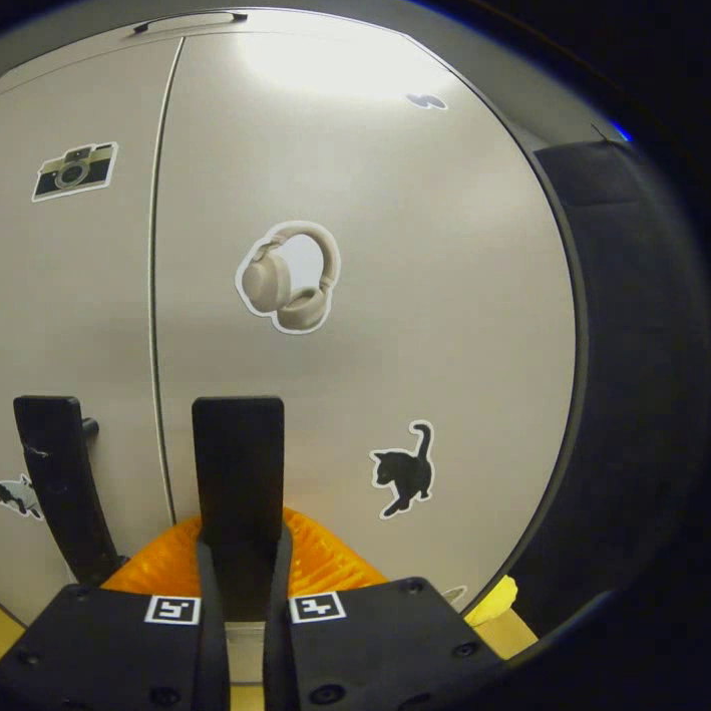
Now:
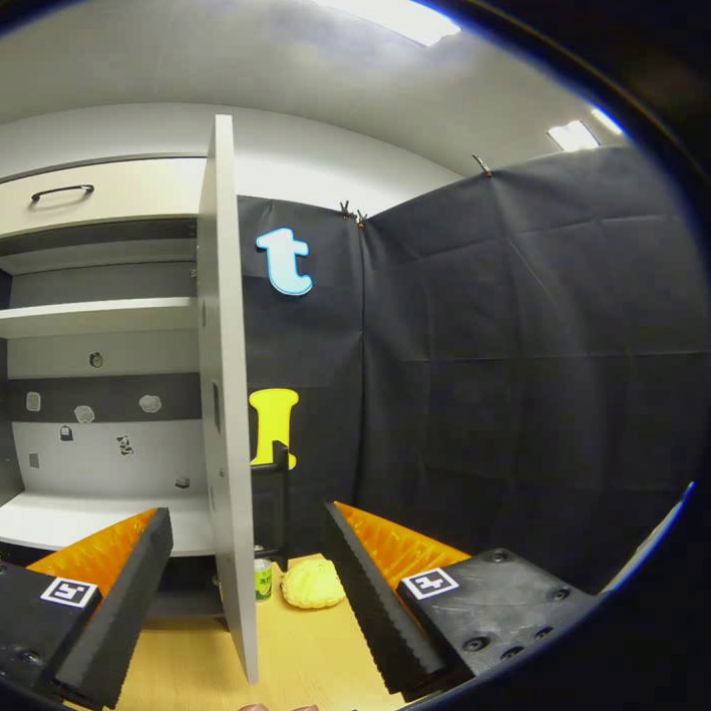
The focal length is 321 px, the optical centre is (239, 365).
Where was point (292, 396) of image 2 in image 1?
hidden
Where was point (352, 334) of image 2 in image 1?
hidden
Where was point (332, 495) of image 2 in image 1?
hidden
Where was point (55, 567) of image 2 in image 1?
on the gripper
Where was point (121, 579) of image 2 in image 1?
on the gripper
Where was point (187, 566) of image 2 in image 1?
hidden
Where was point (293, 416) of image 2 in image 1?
hidden
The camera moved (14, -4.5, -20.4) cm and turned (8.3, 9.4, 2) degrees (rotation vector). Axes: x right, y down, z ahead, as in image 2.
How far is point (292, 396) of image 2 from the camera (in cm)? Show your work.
Match in image 1: hidden, so can't triangulate
Estimated depth ≈ 98.5 cm
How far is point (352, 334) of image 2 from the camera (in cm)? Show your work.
Match in image 1: hidden, so can't triangulate
Estimated depth ≈ 107.8 cm
